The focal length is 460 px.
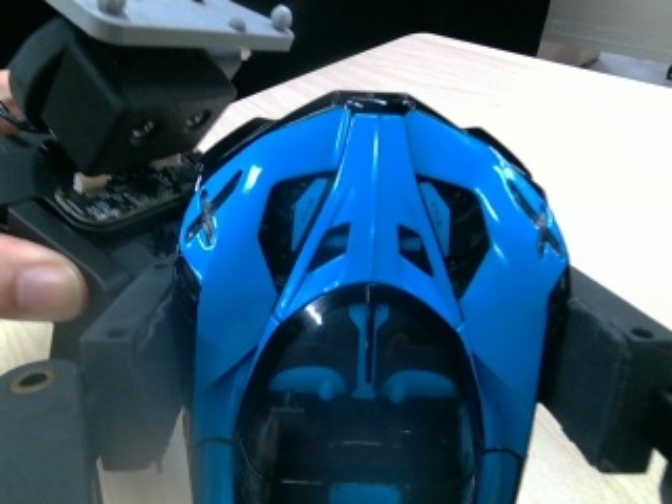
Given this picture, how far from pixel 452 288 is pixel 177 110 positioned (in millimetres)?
91

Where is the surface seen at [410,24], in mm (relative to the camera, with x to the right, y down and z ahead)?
(156, -480, 965)

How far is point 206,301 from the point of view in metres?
0.069

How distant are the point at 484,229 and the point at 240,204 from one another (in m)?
0.038

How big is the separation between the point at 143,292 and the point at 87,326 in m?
0.058

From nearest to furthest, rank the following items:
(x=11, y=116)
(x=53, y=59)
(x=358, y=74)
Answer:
(x=53, y=59)
(x=11, y=116)
(x=358, y=74)

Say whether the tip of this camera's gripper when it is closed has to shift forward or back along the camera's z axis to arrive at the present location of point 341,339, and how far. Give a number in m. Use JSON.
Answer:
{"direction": "back", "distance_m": 0.043}

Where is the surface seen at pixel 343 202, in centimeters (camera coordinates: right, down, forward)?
(0.1, -0.7, 6.9)

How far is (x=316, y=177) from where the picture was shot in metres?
0.070

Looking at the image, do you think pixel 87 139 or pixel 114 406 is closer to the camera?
pixel 114 406

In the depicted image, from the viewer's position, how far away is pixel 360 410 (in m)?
0.072

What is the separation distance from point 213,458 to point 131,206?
8.3 cm

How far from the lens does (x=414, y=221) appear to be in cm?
6.9

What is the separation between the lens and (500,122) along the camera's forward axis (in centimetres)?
40.5

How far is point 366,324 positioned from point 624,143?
369mm

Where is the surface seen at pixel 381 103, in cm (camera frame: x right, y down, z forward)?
(0.7, -2.3, 7.1)

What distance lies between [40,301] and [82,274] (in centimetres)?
1.1

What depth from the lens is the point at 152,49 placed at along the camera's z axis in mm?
117

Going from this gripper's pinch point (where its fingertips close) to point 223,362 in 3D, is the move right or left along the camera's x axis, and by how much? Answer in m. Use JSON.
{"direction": "left", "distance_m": 0.020}

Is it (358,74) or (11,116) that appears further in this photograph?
(358,74)

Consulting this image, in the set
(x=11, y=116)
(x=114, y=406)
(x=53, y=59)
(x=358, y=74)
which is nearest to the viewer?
(x=114, y=406)

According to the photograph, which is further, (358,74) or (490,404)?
(358,74)

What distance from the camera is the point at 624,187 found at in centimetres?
31.6

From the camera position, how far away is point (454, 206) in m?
0.072

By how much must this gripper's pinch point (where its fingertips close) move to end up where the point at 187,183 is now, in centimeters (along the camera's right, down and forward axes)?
(-5.2, -2.9, 3.5)

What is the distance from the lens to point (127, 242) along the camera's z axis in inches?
5.03

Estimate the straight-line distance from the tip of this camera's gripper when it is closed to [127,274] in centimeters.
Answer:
5.8
